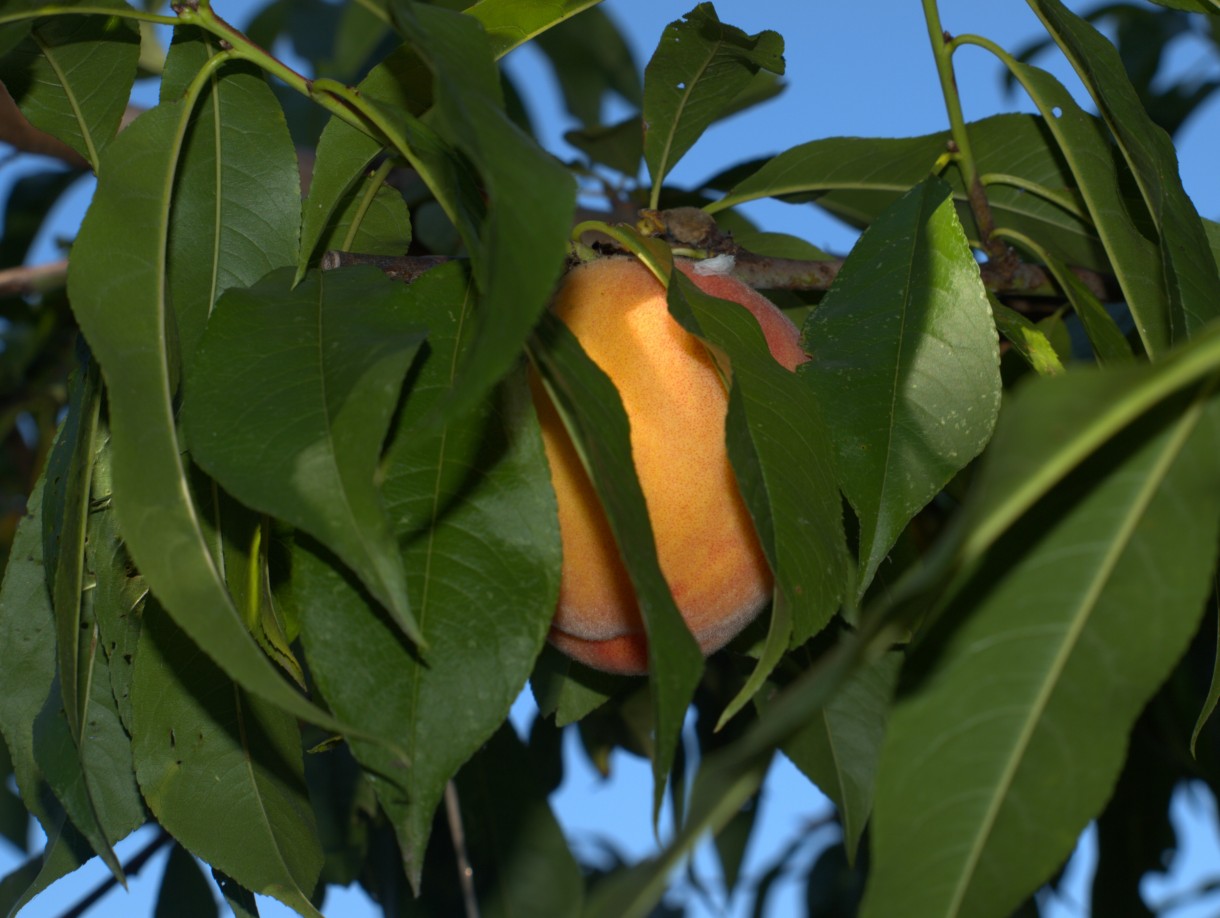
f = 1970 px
Q: Work out how far pixel <133, 328> is from the camera's viewpoint. A rough figure will do. Say it as you would aloud.
A: Thirty-four centimetres.
Q: Work out how far pixel <521, 536> is from the camera's viewpoint. A rough figure will do. Say it as you would aloud.
A: Thirty-three centimetres.
Q: Work out how far the sunlit leaf at <147, 392> is from the camera's viewpoint. A rough figure will do. Say it as you would aloud.
A: Thirty-three centimetres.
Q: Work out how far pixel <842, 158> is from the camera's viewpoint. A rough figure will do. Say it as you would aloud.
A: Fifty centimetres.
Q: Work out how far the ripe peach at <661, 465> is from the camera's viewpoint. A rough figure will do. Say it as you would aloud.
A: Thirty-six centimetres.
